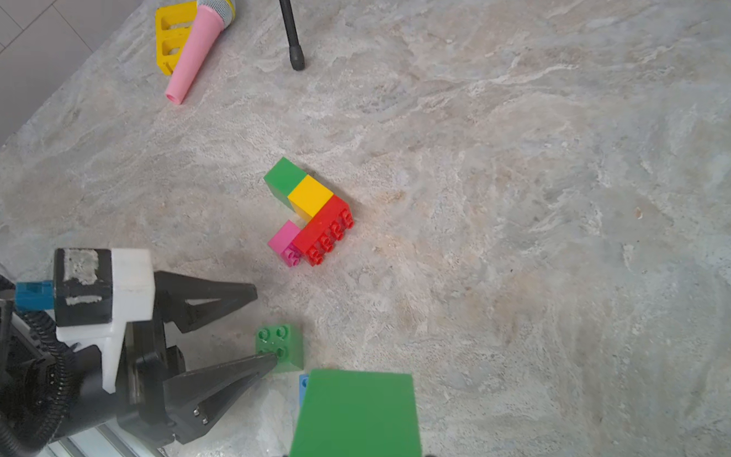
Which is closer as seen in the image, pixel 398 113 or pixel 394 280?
pixel 394 280

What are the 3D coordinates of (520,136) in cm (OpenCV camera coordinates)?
(16.6, -9.1, 41.6)

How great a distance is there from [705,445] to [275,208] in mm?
416

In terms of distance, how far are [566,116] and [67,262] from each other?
1.500 feet

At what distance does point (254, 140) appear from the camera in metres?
0.473

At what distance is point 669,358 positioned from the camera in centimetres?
29.8

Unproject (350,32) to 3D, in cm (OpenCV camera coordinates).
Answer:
(-2.3, -25.3, 54.0)

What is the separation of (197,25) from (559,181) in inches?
19.97

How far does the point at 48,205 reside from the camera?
1.565 feet

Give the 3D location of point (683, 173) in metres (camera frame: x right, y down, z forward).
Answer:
(0.300, -0.047, 0.368)

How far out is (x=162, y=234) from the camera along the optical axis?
0.427 meters

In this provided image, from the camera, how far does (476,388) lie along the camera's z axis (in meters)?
0.306

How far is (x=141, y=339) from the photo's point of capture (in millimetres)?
240

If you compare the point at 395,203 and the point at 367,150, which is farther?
the point at 367,150

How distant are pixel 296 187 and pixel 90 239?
0.275m

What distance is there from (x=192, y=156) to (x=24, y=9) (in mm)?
409

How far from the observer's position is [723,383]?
285mm

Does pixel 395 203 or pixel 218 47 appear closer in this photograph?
pixel 395 203

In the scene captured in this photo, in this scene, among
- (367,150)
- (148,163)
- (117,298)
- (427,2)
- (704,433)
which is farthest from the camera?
(427,2)

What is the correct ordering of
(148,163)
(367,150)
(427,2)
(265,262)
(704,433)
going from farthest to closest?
(427,2) > (148,163) > (367,150) > (265,262) > (704,433)

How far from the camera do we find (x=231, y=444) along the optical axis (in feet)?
1.018

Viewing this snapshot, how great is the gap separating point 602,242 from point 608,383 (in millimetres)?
118

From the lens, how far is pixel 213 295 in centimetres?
30.0
